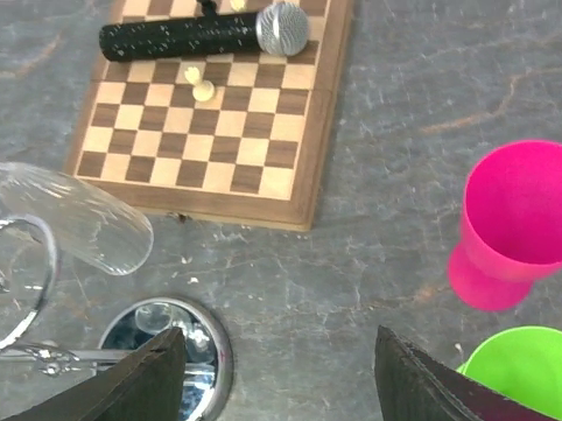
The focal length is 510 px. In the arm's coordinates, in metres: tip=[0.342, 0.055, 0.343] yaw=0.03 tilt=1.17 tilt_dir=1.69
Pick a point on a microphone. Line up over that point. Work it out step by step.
Microphone: at (269, 29)
Spot straight below the gripper: (362, 393)
Error right in the picture ≈ -0.068 m
Error up in the picture ≈ 0.345 m
Picture right, in the arm's axes = (cos(yaw), sin(yaw)) = (cos(0.03), sin(0.03)) = (1.000, 0.030)
Picture up, in the arm's axes = (-sin(yaw), cos(yaw)) = (-0.030, 1.000)
Move = error right × picture right + error up × picture up = -0.068 × (1.000, 0.030) + 0.345 × (-0.030, 1.000) = (-0.078, 0.343) m
Target = tip + move = (0.342, 0.055) + (-0.078, 0.343) = (0.264, 0.398) m
Distance to move = √((-0.078)² + 0.343²) = 0.352 m
Lined up to begin with (within 0.02 m)? 0.352 ≥ 0.02, so no
